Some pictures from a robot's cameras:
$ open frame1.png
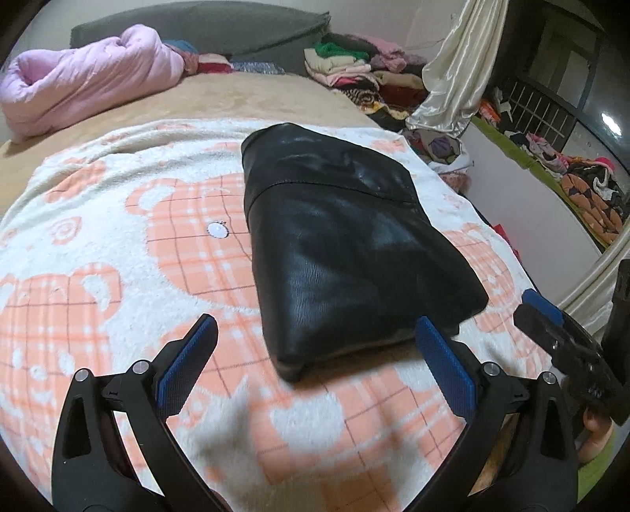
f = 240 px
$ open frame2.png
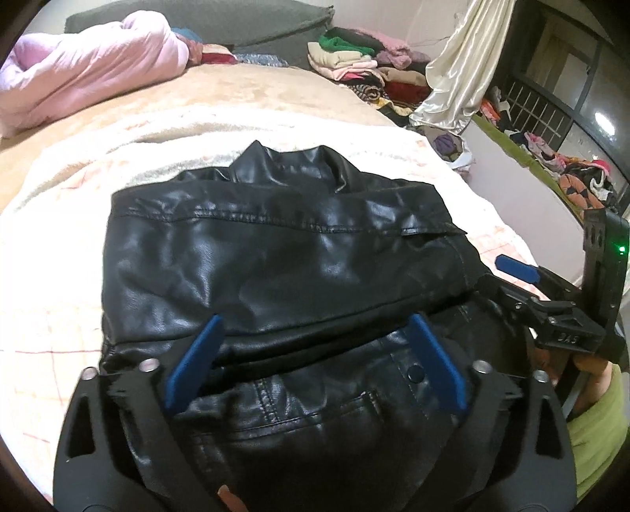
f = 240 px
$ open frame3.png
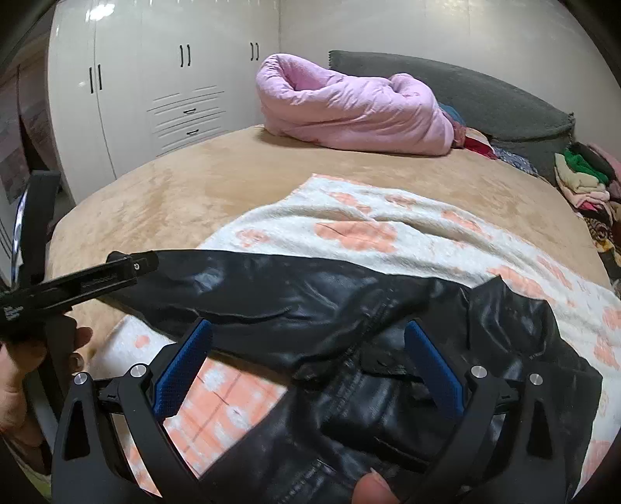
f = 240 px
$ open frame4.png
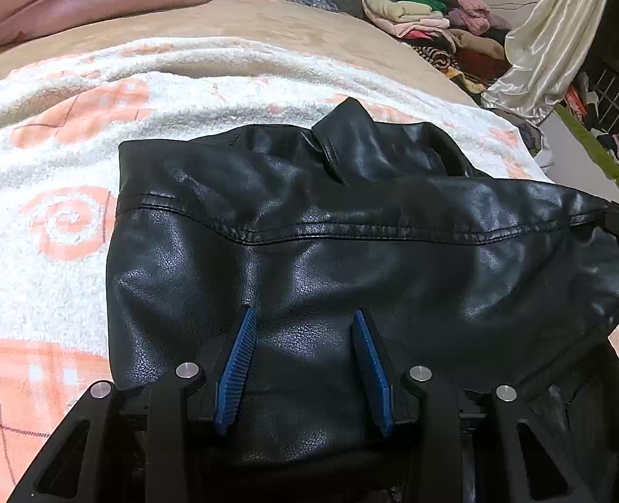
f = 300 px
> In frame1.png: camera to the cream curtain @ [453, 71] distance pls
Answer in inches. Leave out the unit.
48.9
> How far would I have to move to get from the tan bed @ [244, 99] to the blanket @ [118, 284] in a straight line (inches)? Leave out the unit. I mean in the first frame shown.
31.4
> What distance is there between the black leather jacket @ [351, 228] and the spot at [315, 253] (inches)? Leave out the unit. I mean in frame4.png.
1.0
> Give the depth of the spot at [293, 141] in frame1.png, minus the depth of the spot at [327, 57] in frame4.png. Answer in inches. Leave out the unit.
-6.9
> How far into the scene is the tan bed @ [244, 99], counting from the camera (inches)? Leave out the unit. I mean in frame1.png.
28.7
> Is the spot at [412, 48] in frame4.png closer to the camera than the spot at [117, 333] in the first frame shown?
Nope.
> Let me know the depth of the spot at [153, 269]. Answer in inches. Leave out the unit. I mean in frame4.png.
4.0
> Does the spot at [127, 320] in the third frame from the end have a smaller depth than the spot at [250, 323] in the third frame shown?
Yep.
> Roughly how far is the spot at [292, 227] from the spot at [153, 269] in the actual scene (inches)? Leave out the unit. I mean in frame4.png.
2.5
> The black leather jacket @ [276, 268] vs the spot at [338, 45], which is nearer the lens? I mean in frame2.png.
black leather jacket @ [276, 268]
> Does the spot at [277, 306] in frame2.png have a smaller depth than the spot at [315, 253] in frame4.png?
Nope.
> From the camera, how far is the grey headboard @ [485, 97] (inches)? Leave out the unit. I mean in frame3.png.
43.1
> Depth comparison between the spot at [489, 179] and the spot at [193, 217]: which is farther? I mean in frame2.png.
spot at [489, 179]
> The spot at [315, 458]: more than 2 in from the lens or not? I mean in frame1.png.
Yep.
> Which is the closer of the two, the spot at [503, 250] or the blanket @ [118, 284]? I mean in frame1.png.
blanket @ [118, 284]
